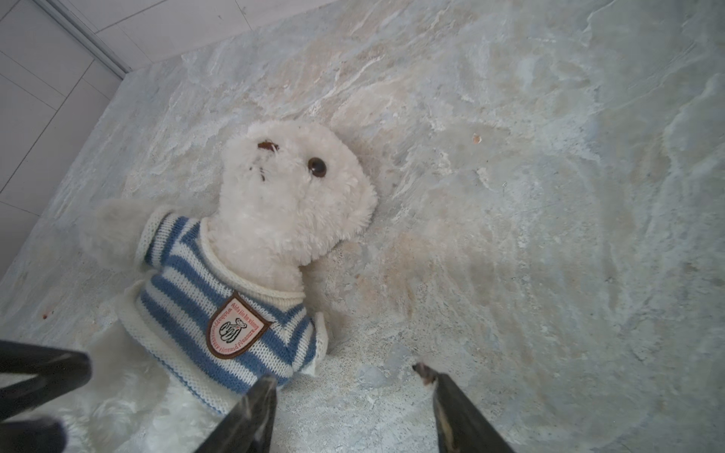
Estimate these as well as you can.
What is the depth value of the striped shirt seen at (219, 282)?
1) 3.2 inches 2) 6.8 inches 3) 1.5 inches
2)

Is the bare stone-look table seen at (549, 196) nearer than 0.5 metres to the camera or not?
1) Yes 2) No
1)

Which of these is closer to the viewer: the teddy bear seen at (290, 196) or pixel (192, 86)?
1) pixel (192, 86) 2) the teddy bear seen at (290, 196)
2)

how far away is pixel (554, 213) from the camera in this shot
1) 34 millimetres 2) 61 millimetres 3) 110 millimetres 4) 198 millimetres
4)

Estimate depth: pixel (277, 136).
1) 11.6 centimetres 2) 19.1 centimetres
2)

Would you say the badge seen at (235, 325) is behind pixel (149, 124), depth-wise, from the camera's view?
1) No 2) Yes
1)

